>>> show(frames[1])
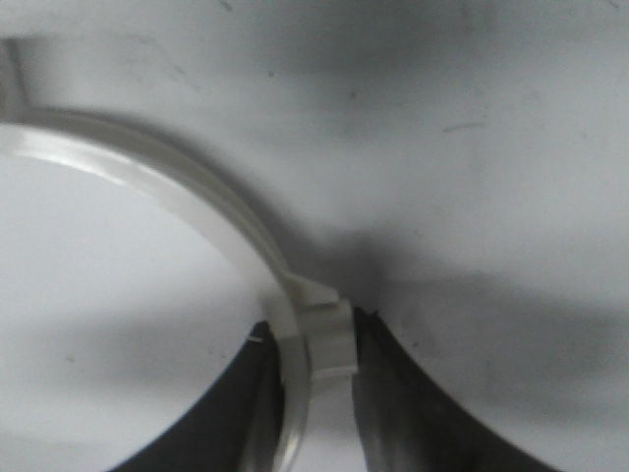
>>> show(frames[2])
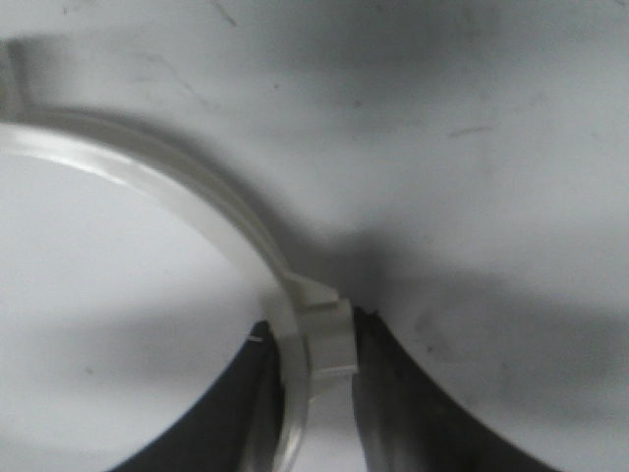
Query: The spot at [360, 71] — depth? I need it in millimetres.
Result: ~110 millimetres
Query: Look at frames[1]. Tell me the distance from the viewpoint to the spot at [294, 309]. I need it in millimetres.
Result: ~109 millimetres
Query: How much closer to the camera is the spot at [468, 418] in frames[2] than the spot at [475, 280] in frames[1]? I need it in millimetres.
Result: 42 millimetres
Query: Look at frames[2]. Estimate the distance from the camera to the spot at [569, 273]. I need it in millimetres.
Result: ~124 millimetres
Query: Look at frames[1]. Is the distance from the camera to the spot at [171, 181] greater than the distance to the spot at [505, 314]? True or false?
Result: false
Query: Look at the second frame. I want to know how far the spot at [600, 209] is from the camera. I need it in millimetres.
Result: ~119 millimetres
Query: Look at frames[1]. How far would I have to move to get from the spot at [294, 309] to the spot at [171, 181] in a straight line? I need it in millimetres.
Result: ~38 millimetres
